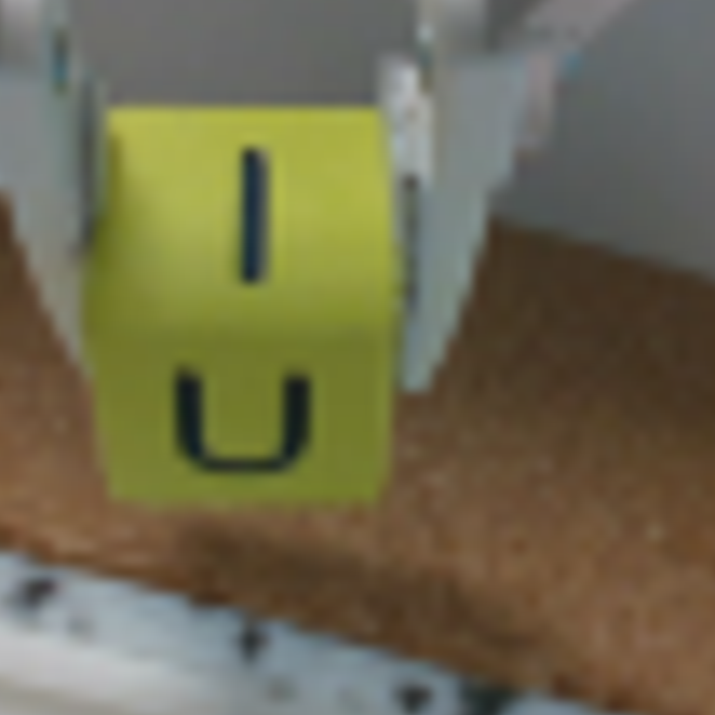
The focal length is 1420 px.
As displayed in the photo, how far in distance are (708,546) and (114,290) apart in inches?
5.38

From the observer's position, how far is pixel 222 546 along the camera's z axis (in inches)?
7.95

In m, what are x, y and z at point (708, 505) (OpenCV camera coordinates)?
(0.066, 0.028, 0.274)

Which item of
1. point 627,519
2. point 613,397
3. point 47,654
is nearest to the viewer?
point 47,654

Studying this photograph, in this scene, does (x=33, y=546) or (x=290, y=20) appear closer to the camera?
(x=33, y=546)

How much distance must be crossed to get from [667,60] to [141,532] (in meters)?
0.306

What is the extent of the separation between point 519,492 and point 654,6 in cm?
24.1

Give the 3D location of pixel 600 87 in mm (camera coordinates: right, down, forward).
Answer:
(76, -85, 446)

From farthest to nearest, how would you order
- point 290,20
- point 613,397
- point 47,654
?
point 290,20, point 613,397, point 47,654

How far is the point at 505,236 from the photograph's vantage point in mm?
444

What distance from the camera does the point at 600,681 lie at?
7.78 inches

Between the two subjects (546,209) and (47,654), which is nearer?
(47,654)

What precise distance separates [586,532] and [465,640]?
0.055 m

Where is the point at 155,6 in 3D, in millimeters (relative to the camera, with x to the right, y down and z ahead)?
(-63, -110, 440)

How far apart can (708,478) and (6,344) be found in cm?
14.0

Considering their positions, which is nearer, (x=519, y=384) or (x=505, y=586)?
(x=505, y=586)

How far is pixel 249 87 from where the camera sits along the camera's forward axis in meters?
0.452

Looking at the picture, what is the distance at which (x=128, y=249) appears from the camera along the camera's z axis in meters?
0.160

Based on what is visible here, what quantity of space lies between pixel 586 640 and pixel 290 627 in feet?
0.150

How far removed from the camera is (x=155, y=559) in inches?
7.61

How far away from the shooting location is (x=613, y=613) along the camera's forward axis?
0.219 metres

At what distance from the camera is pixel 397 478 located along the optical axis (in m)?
0.243

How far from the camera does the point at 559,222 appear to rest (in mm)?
465
